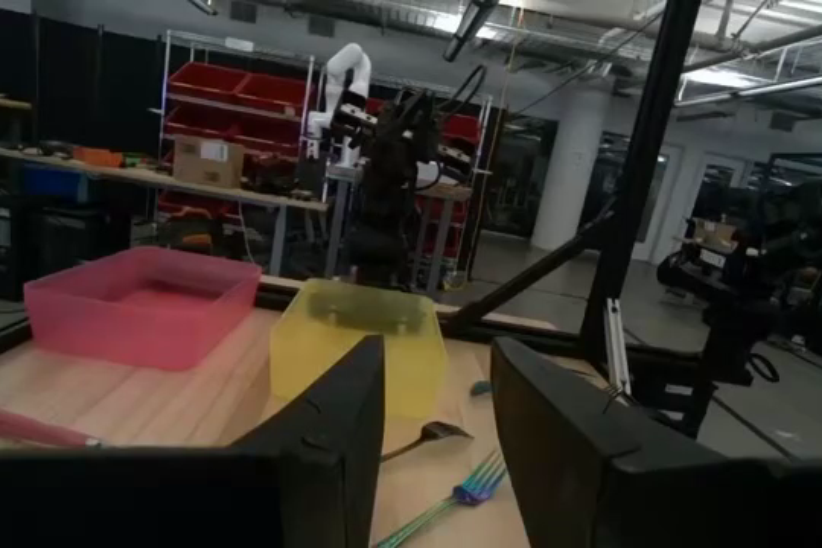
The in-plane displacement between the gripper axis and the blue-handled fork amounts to 4.6 cm right and 25.1 cm down.
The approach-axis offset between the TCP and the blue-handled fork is 22.7 cm.
